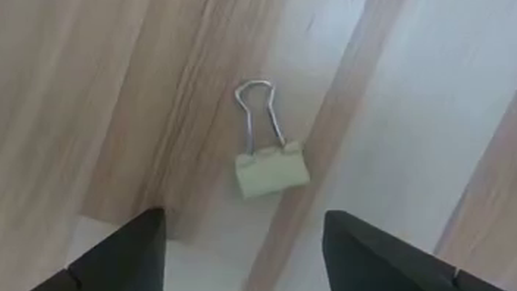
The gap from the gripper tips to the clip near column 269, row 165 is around 15 mm.
